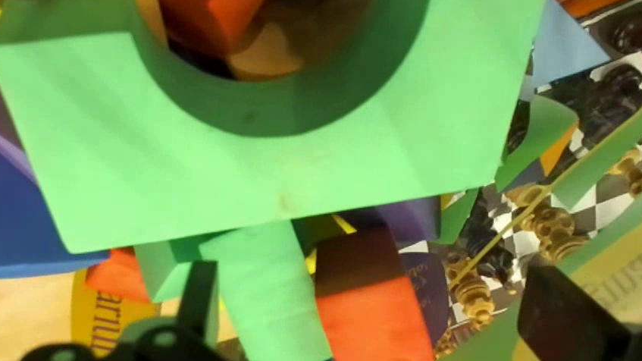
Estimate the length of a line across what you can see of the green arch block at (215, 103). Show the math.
Real size ≈ 15.0 cm
Edge pixels: (15, 127), (526, 68)
Size in pixels = √((526 − 15)² + (127 − 68)²) = 514 px
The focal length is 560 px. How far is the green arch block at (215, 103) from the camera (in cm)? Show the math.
Depth = focal length × real size / size in pixels = 560 × 15.0 / 514 = 16.3 cm
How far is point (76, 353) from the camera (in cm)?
10.6
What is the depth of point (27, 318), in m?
0.556
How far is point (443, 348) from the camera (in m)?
0.249
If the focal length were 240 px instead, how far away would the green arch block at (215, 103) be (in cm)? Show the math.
Depth = focal length × real size / size in pixels = 240 × 15.0 / 514 = 7.0 cm
